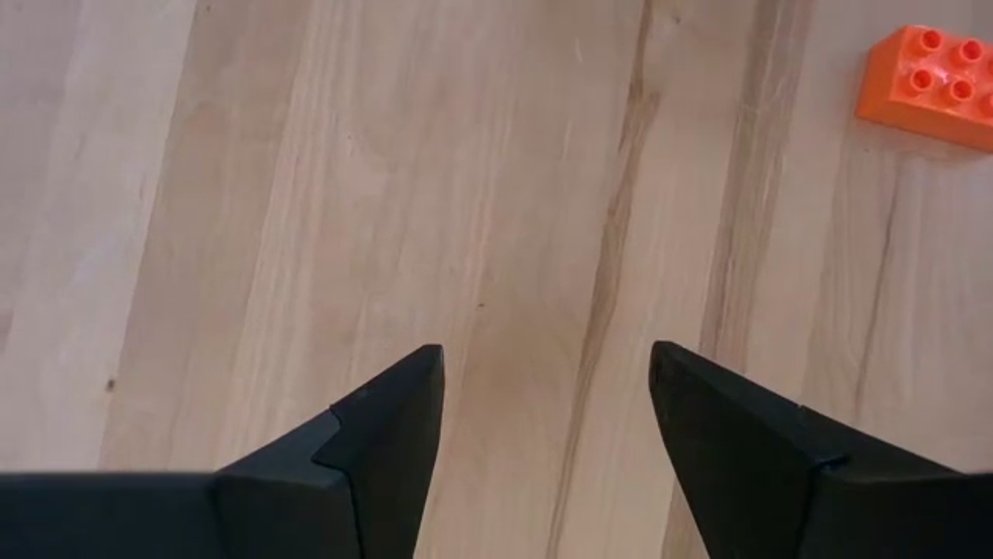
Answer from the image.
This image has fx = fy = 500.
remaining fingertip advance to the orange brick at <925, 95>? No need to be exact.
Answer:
11cm
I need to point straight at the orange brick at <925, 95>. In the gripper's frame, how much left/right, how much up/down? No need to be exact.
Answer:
15cm right and 6cm up
